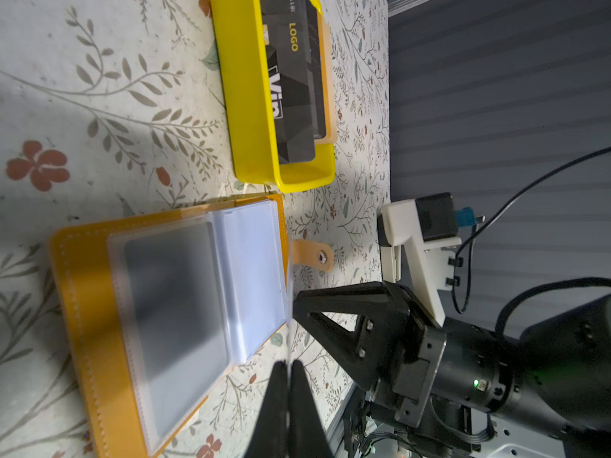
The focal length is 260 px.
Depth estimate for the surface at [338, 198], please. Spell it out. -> Thirty-five centimetres.
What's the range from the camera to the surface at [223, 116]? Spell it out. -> Seventeen centimetres.
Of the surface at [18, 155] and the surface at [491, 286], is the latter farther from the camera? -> Yes.
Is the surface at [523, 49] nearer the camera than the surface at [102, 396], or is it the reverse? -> The surface at [102, 396].
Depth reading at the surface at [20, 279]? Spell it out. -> Eight centimetres.
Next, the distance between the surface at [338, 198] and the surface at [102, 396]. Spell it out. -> Thirty centimetres.
